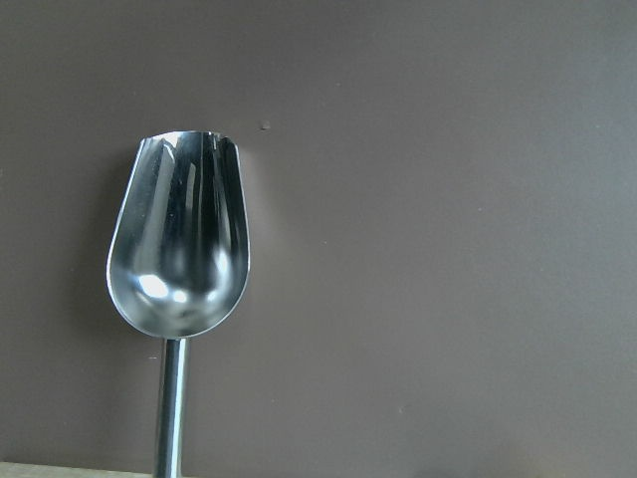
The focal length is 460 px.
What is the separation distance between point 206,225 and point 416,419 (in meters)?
0.21

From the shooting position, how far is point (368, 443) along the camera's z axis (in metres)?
0.34

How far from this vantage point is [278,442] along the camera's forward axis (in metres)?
0.35

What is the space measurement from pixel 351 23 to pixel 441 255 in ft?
0.58

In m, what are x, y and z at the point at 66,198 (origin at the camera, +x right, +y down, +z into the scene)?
(-0.195, -0.030, 0.353)

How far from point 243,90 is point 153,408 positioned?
252mm

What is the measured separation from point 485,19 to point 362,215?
161 millimetres

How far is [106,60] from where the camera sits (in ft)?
1.14

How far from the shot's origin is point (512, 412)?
0.34 meters

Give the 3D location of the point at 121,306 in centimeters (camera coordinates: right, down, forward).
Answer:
(-13.7, 4.7, 31.8)

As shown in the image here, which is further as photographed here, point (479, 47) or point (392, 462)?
point (392, 462)

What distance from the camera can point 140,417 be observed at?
0.36 metres

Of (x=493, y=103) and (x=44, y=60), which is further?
(x=44, y=60)

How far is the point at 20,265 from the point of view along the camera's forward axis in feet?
1.18

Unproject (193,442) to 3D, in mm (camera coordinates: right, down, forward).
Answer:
(-97, 158, 355)

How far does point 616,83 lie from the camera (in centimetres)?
31.7

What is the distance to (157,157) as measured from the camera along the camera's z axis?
0.34 metres

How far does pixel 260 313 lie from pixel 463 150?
190mm

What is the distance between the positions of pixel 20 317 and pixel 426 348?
315 millimetres

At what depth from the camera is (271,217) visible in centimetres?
34.1

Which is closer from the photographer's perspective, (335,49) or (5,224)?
(335,49)
